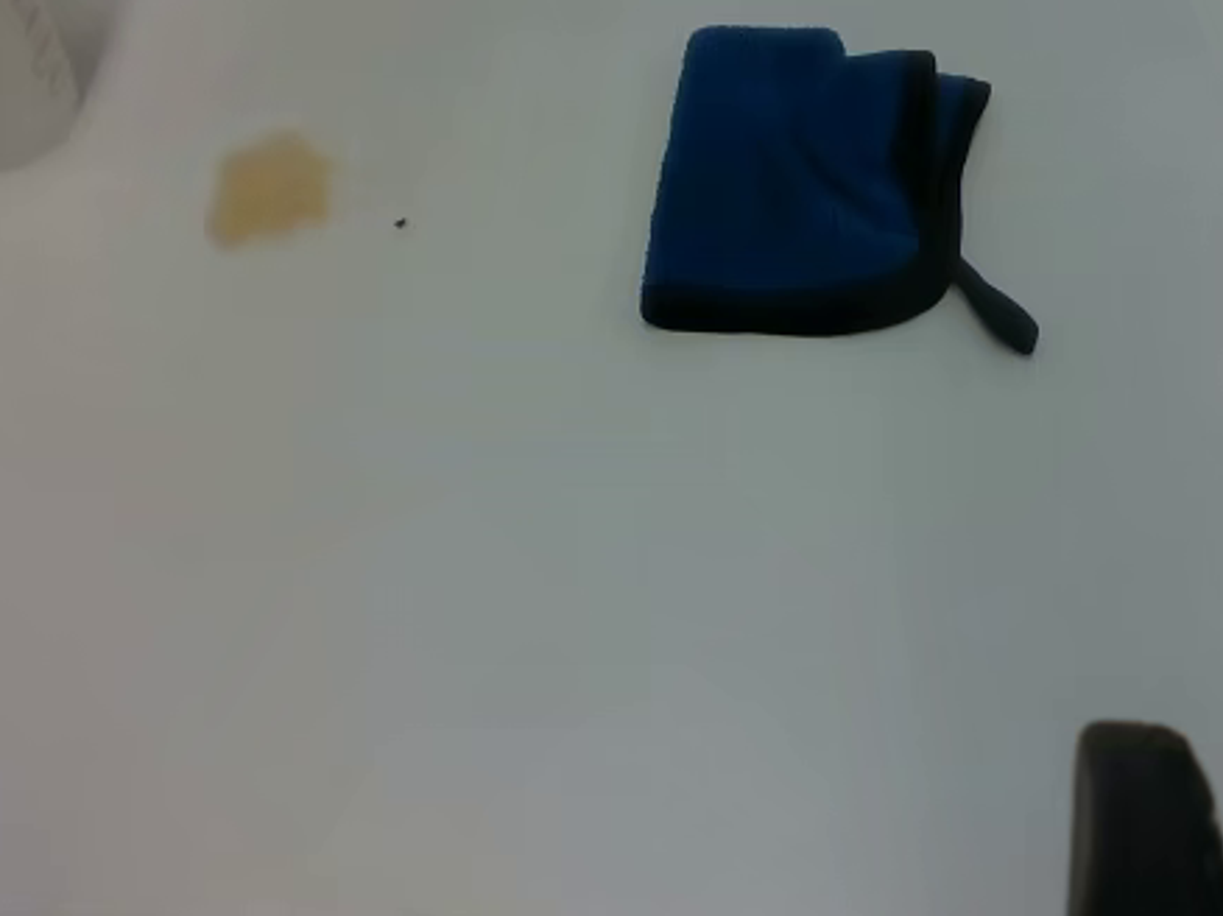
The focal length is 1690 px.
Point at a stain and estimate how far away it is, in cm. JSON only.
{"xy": [275, 182], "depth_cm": 60.1}
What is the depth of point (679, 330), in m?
0.560
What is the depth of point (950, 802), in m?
0.472
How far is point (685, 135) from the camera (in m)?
0.589
